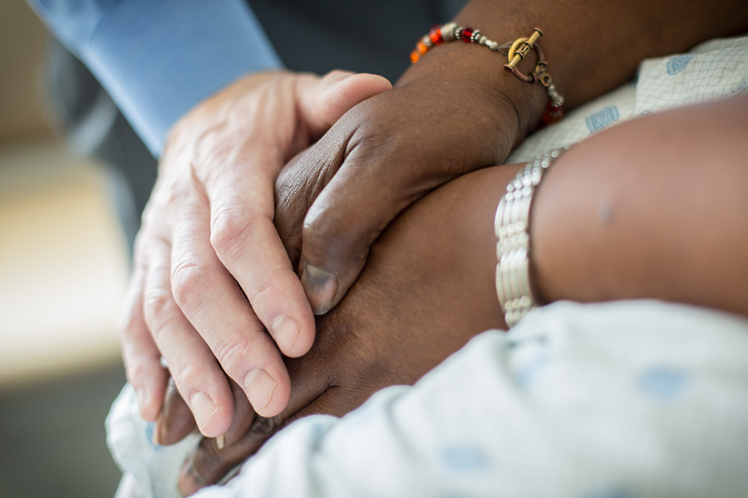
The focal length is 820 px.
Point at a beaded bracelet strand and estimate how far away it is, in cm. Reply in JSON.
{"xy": [512, 59], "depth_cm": 29.7}
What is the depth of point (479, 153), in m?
0.266
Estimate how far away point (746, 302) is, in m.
0.197
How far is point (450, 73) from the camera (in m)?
0.290
